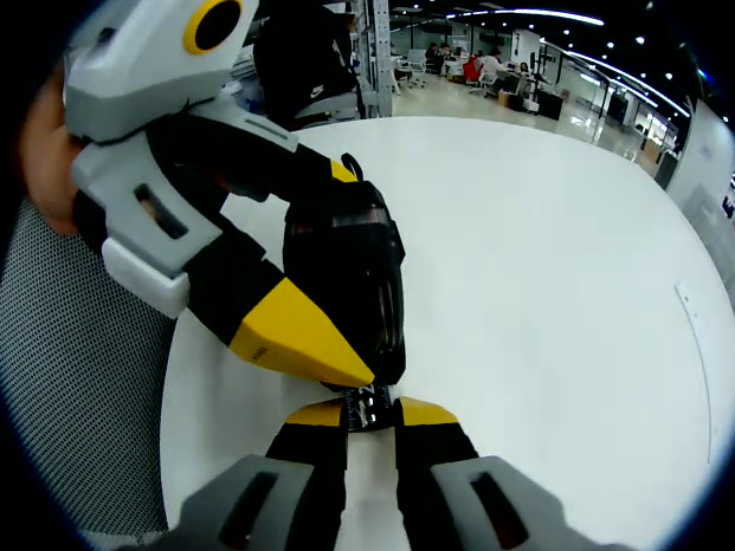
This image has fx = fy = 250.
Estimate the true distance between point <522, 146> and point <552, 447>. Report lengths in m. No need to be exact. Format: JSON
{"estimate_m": 0.42}
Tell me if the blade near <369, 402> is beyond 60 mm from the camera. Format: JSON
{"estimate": true}
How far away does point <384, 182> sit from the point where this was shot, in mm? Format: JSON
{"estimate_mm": 249}
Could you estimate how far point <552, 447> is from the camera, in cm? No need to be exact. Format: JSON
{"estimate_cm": 9}
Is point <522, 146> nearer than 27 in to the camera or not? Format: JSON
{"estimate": true}
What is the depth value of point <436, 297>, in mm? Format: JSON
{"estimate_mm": 160}
